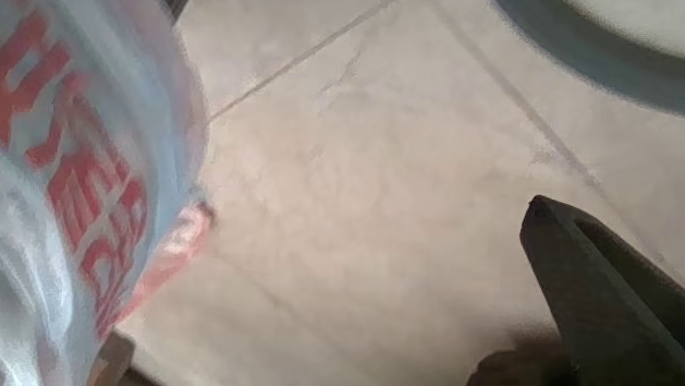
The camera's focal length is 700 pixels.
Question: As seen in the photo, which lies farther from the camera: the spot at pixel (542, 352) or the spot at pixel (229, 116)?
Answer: spot at pixel (542, 352)

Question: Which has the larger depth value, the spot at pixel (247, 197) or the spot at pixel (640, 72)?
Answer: spot at pixel (247, 197)

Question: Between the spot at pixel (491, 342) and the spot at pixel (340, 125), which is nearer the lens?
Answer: spot at pixel (340, 125)

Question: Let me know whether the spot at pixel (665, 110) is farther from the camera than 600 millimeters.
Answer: No.

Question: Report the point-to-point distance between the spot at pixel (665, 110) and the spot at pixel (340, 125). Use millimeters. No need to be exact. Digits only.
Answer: 170

